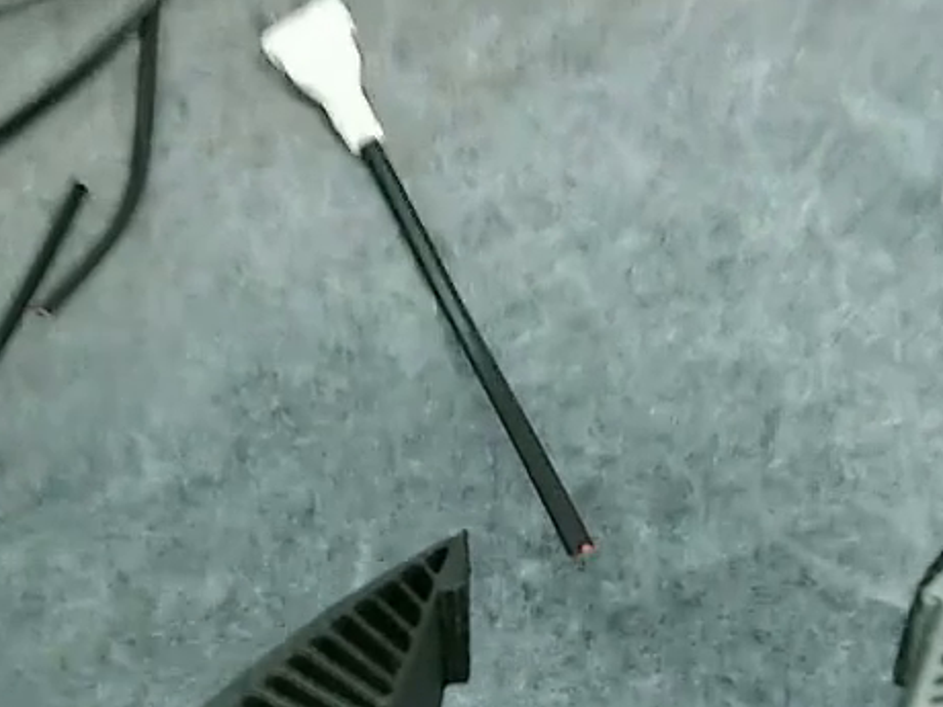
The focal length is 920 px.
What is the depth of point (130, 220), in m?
0.24
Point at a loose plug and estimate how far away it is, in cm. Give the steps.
Position in the image: (324, 56)
Opposite edges: (295, 10), (568, 555)
Size in pixels = sqrt((568 - 295)^2 + (555 - 10)^2) = 610 px
Physical size: about 15.7 cm
Depth = focal length * physical size / size in pixels = 920 * 15.7 / 610 = 23.7 cm
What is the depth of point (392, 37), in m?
0.24
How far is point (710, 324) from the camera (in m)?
0.21
